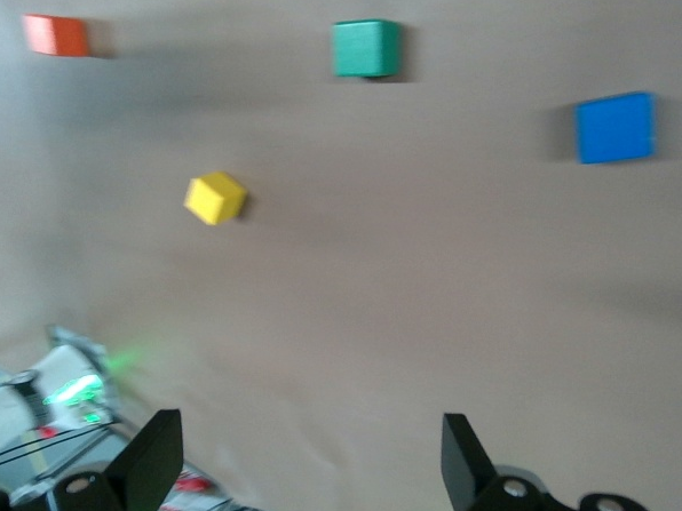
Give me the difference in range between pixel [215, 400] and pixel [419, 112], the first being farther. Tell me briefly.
38.0 cm farther.
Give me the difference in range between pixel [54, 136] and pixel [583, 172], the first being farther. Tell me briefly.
37.0 cm farther.
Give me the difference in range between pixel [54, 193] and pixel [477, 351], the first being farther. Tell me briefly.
31.2 cm farther.
